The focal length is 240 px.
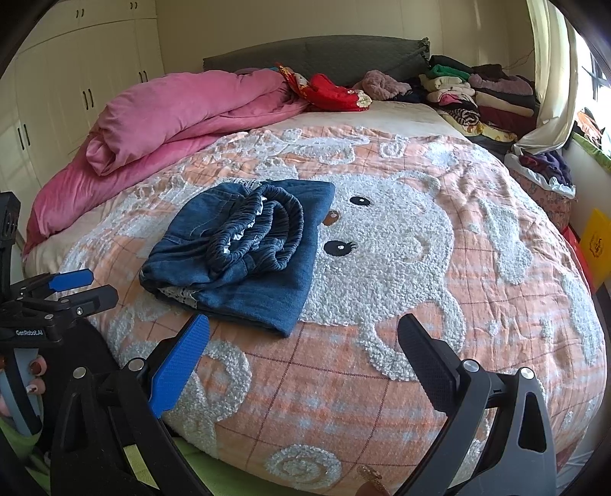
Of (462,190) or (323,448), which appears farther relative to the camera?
(462,190)

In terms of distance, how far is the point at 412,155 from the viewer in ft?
1.524

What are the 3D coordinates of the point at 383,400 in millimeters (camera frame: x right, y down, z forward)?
(62, 114, 145)

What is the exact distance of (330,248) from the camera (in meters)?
0.259

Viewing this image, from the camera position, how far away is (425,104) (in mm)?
1313

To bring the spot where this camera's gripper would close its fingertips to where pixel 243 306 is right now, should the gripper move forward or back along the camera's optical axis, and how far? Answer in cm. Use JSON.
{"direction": "forward", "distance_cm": 6.1}

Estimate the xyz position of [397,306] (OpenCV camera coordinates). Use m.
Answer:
(0.086, 0.051, 0.198)

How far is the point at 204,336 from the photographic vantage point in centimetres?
10.5

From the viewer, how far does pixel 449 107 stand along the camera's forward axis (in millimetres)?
1130

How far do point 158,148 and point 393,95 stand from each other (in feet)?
4.892

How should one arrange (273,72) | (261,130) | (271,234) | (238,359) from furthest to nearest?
(273,72) → (261,130) → (271,234) → (238,359)

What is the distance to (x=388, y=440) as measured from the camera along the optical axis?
12.4cm

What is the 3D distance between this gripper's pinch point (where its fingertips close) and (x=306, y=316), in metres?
0.078

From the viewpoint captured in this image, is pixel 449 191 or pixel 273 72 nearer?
pixel 449 191

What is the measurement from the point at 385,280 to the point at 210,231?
0.183 metres

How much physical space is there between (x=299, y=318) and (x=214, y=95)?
745mm

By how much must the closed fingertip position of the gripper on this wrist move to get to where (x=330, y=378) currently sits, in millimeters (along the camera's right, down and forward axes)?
(20, 64, 35)

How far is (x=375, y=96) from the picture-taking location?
4.338ft

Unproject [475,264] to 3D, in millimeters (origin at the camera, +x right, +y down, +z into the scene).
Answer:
(200, 16, 218)

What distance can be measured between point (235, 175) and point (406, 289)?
376mm

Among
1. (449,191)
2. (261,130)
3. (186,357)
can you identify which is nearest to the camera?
(186,357)

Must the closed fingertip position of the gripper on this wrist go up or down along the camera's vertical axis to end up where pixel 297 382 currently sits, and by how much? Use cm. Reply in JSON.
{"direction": "down", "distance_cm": 6.8}

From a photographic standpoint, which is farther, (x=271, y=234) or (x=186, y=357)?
(x=271, y=234)

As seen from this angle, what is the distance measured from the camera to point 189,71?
1799 mm

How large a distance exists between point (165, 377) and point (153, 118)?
0.655m

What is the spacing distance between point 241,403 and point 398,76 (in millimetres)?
2166

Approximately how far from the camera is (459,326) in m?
0.171
